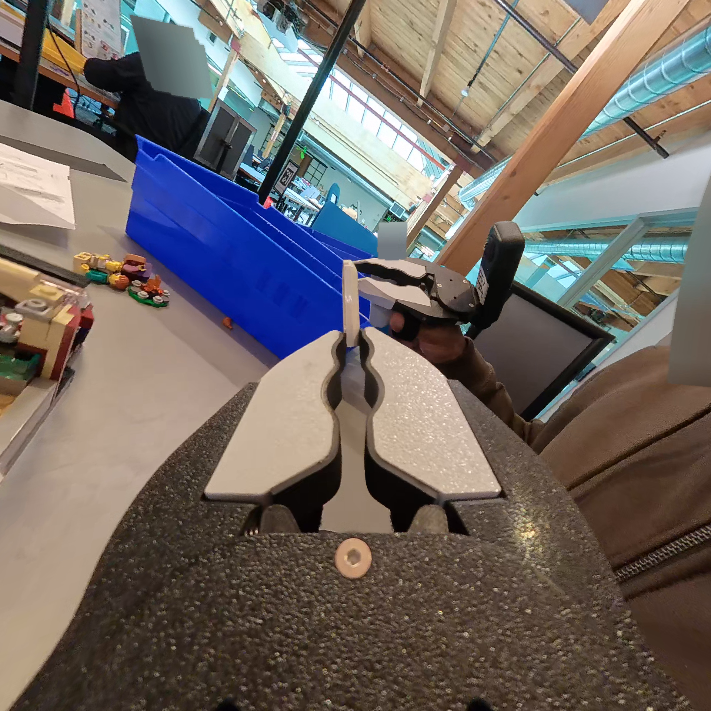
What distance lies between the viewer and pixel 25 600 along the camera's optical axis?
102 millimetres

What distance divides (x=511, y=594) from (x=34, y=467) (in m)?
0.19

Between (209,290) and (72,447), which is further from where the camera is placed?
(209,290)

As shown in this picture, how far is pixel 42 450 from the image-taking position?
139mm

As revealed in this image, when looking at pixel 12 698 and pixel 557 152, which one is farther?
pixel 557 152

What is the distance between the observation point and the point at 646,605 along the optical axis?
0.18m

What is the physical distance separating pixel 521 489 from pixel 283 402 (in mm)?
63

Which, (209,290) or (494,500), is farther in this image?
(209,290)

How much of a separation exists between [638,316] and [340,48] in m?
5.62

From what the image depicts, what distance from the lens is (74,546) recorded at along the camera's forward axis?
120 mm

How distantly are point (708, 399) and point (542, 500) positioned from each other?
30.1 centimetres

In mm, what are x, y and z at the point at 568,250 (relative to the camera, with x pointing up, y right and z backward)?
(1540, 3132, -4377)

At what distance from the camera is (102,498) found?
0.451ft

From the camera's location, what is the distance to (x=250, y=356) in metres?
0.30

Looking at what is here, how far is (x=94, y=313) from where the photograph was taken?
0.22 meters

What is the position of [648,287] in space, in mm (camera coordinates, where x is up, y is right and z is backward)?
(969, 4207, -4276)

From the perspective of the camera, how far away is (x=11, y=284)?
4.55 inches
